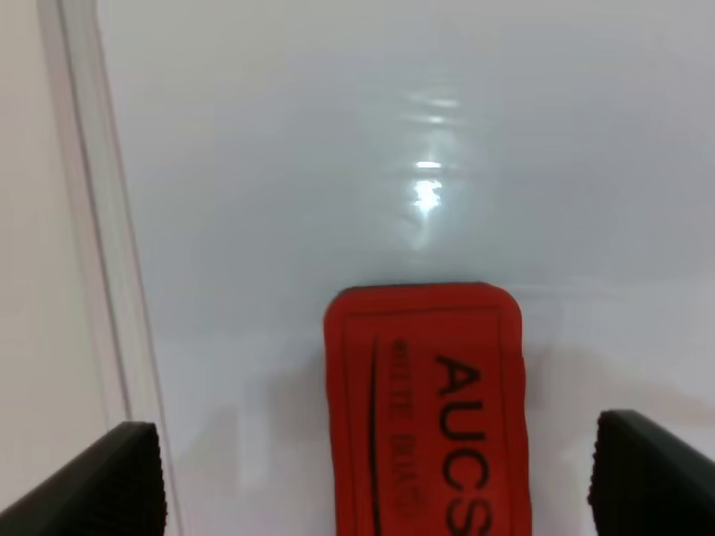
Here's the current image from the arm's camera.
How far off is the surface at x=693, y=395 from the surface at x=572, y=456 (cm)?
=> Approximately 3.8 centimetres.
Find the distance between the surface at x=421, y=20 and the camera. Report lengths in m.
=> Close to 0.183 metres.
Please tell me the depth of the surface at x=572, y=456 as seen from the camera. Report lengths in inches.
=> It's about 7.6 inches away.
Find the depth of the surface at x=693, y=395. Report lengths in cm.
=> Approximately 19.2 centimetres.
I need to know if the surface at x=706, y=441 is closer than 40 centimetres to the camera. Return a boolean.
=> True
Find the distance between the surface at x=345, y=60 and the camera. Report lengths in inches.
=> It's roughly 7.1 inches from the lens.
